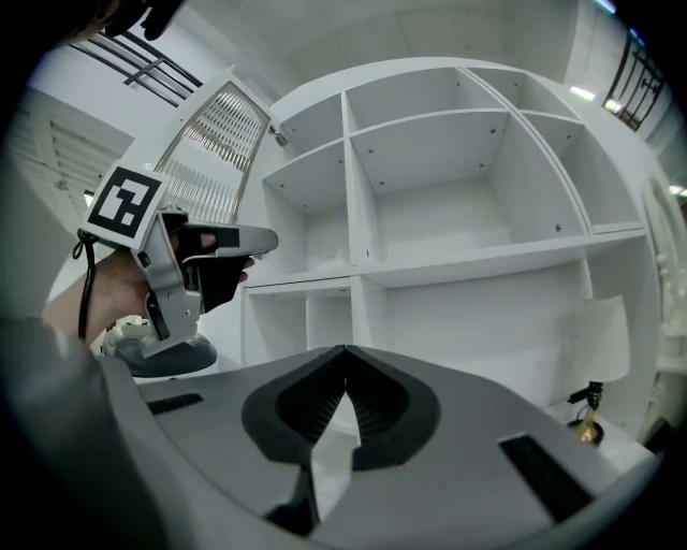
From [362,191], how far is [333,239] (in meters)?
0.243

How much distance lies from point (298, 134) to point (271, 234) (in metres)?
0.651

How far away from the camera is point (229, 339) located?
0.756 metres

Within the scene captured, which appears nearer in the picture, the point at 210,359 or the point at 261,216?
the point at 261,216

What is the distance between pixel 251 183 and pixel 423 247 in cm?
50.9

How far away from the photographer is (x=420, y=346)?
38.6 centimetres

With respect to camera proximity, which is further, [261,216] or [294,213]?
[294,213]

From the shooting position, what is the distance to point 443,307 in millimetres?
382

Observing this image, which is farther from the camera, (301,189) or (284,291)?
(301,189)

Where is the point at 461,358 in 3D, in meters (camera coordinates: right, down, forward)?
(0.295, 0.225, 0.338)

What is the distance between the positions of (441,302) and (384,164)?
0.397m

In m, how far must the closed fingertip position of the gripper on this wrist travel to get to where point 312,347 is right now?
0.445

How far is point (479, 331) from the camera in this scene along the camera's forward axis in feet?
1.095

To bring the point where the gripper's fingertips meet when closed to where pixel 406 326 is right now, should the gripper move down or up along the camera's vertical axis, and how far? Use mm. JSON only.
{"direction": "down", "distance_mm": 95}

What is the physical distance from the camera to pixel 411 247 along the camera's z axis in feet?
1.450

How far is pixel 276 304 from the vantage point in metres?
0.409

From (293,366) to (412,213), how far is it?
0.499 metres

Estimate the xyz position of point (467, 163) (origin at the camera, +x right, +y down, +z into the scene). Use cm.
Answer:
(34.1, -30.4, 34.5)

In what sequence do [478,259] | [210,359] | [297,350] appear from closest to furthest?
1. [478,259]
2. [297,350]
3. [210,359]

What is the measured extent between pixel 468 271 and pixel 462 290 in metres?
0.153

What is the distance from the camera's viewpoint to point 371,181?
447mm

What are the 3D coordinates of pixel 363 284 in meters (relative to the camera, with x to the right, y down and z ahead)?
(0.026, 0.020, 0.246)

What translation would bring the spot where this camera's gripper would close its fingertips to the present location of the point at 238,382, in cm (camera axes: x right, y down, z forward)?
(-4.1, -0.4, -5.1)

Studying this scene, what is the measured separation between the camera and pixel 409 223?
45.6 cm

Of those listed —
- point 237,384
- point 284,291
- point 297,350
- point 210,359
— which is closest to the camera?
point 237,384

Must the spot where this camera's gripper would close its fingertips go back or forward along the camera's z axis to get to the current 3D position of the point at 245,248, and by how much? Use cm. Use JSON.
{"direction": "forward", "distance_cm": 3.7}

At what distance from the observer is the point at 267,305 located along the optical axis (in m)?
0.381
